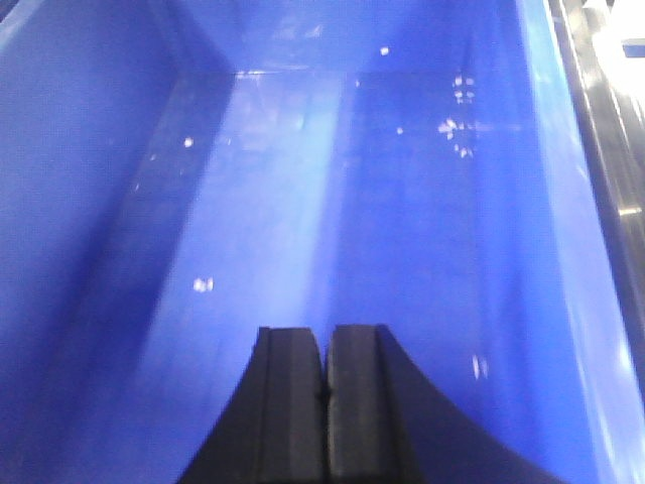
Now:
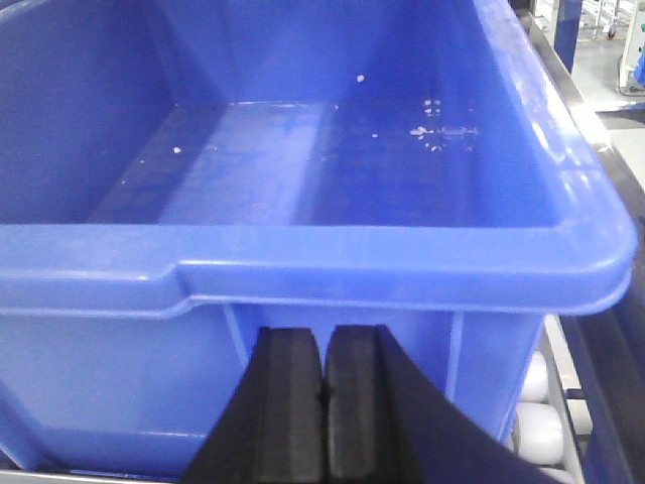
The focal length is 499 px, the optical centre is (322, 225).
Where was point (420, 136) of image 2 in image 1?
[449, 134]
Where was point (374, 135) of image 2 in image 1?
[399, 130]
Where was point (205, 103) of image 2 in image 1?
[212, 71]
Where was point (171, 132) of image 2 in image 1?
[180, 115]
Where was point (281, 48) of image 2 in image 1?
[296, 17]
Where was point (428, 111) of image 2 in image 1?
[459, 95]
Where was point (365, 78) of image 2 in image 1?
[390, 51]
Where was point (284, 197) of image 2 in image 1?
[306, 217]
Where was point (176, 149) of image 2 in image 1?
[188, 141]
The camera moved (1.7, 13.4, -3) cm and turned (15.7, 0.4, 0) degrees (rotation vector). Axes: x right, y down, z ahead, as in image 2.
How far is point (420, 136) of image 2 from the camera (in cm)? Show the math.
Match in image 1: (449, 134)
Lens distortion: small
Without the rotation = (449, 134) rotated by (-15.7, -0.4, 0) degrees = (444, 272)
Parallax in y = 272 - 136 = 136 px
Pixels from centre = 272 - 225 = 47 px
Depth = (focal length * move down - pixels from centre * move ahead) / parallax = (499 * 13.4 - 47 * (-3)) / 136 = (6686.6 - (-141)) / 136 = 6827.6 / 136 = 50.2 cm
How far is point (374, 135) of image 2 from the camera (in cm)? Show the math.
Match in image 1: (399, 130)
Lens distortion: small
Without the rotation = (399, 130) rotated by (-15.7, -0.4, 0) degrees = (394, 268)
Parallax in y = 268 - 135 = 133 px
Pixels from centre = 268 - 225 = 43 px
Depth = (focal length * move down - pixels from centre * move ahead) / parallax = (499 * 13.4 - 43 * (-3)) / 133 = (6686.6 - (-129)) / 133 = 6815.6 / 133 = 51.2 cm
